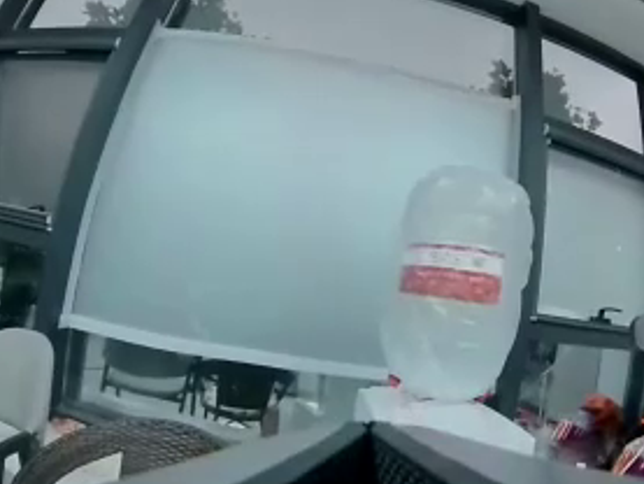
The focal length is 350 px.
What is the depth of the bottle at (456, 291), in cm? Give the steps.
Physical span ≈ 43.1 cm
Opposite edges: (435, 398), (481, 170)
Apparent span = sqrt((481 - 435)^2 + (398 - 170)^2) = 233 px
Distance = focal length * physical span / apparent span = 350 * 43.1 / 233 = 64.7 cm
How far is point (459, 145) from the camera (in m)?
1.351
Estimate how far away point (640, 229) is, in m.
1.435
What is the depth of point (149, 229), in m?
1.140
